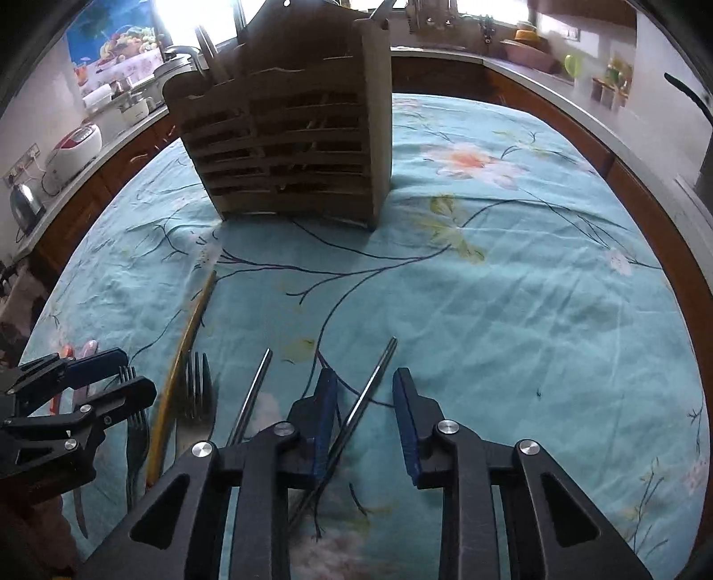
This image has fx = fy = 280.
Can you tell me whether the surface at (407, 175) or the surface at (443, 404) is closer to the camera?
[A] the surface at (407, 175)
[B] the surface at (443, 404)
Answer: [B]
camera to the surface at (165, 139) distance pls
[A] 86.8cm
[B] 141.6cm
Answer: [A]
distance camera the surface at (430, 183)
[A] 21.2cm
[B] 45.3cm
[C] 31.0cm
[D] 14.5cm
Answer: [A]
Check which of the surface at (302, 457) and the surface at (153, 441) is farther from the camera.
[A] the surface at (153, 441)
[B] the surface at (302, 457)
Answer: [A]
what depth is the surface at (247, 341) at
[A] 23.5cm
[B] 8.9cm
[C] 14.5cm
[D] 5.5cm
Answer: [C]
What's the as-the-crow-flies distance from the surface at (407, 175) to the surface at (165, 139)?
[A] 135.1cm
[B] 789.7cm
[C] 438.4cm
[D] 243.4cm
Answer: [A]
